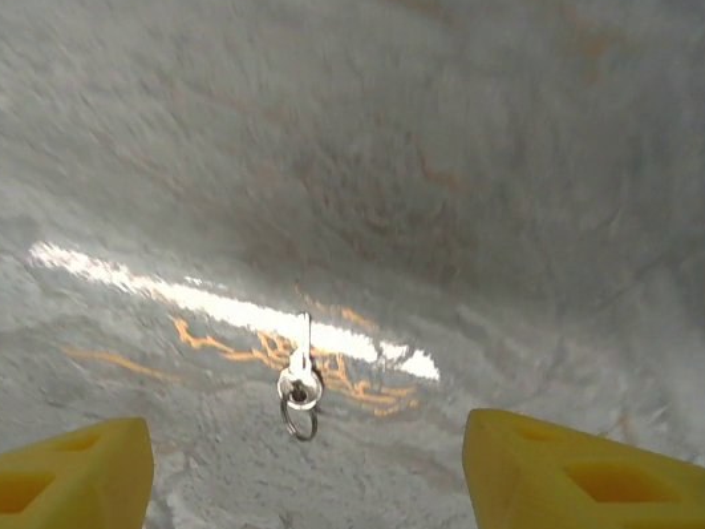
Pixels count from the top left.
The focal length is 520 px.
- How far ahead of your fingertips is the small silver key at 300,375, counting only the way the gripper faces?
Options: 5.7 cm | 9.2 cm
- 5.7 cm
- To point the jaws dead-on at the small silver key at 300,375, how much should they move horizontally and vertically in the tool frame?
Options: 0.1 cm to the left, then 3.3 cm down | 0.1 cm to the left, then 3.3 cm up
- 0.1 cm to the left, then 3.3 cm down
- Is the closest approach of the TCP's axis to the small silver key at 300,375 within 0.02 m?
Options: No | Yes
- No
